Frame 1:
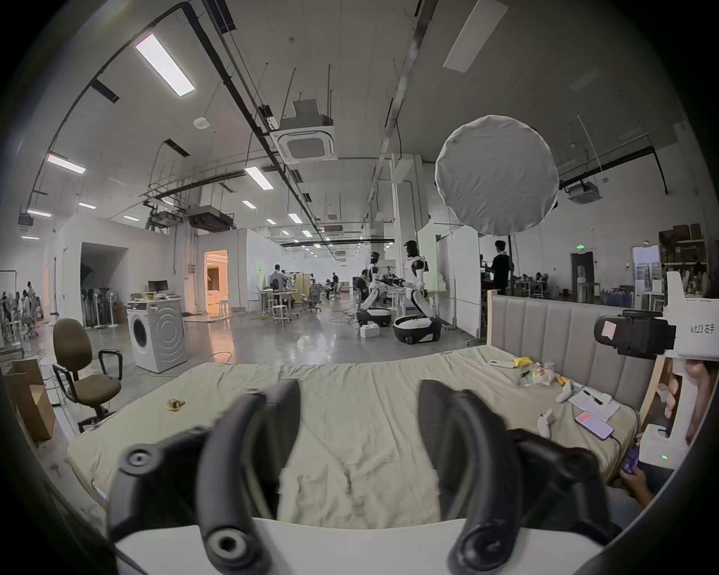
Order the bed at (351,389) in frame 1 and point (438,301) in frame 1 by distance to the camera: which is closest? The bed at (351,389) in frame 1
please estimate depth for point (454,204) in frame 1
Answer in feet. Approx. 4.3 ft
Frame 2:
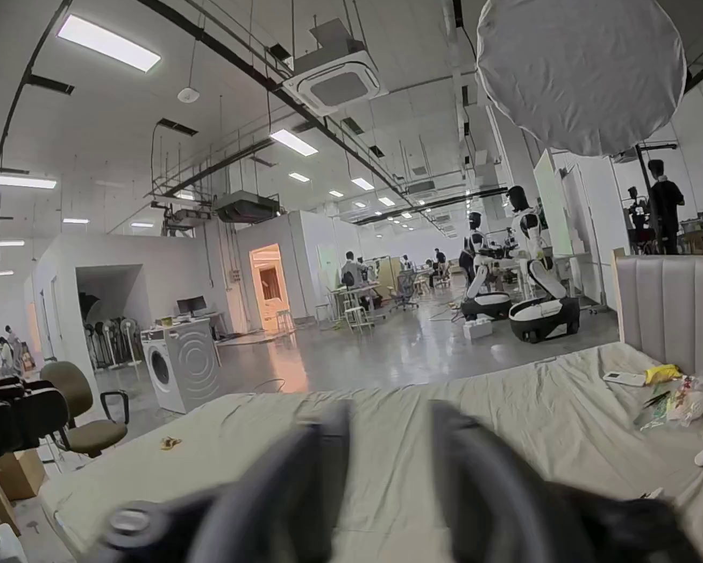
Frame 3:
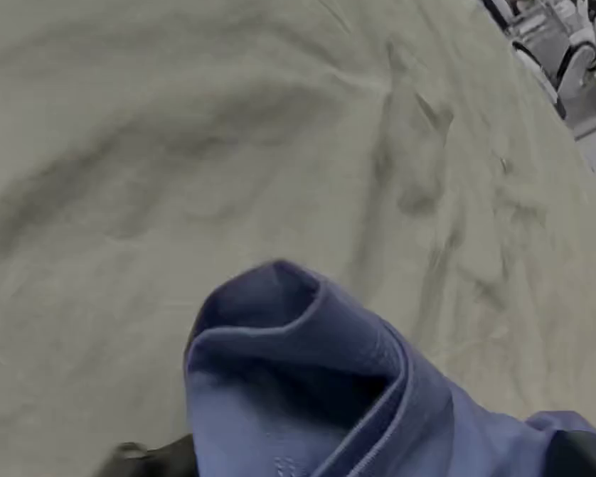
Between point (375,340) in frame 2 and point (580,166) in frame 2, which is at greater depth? Point (375,340) in frame 2
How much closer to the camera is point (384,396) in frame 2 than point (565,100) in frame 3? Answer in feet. 4.6 ft
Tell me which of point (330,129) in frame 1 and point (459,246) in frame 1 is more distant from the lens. Point (459,246) in frame 1
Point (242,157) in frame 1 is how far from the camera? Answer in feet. Approx. 16.6 ft
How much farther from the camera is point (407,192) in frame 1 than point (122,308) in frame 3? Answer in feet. 20.1 ft
